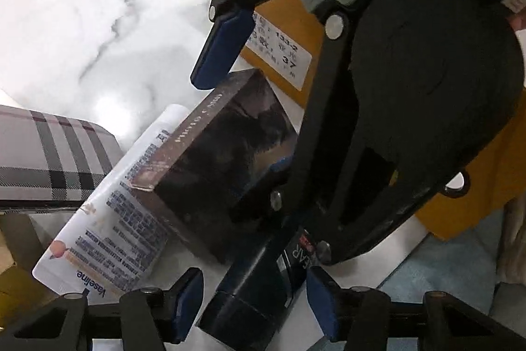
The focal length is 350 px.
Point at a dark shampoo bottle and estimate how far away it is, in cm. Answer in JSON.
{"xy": [254, 301], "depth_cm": 13.6}
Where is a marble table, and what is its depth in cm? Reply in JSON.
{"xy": [67, 20], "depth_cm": 25.9}
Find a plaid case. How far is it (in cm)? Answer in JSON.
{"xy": [25, 160], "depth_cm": 12.6}
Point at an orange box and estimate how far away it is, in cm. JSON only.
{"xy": [512, 151], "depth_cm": 12.5}
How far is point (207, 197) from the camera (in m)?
0.153
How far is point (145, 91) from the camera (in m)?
0.228
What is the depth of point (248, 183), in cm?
17.0
